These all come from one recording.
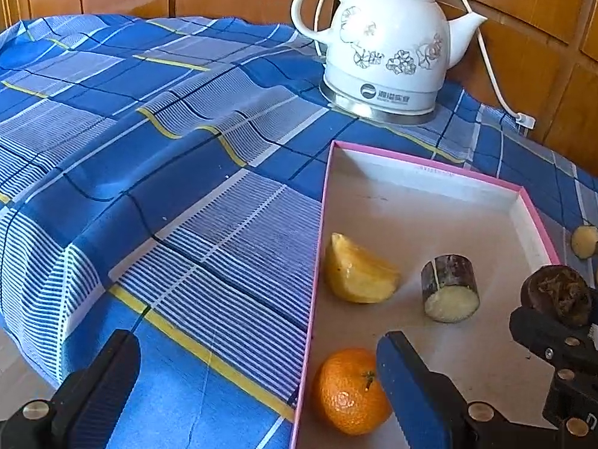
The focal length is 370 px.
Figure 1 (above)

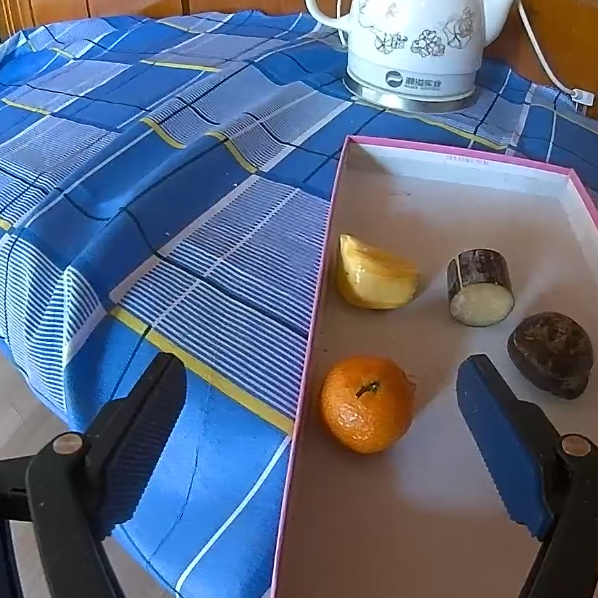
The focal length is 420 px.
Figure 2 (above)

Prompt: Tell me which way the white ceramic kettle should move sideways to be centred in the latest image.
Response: left

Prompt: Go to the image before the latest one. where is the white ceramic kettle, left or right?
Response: right

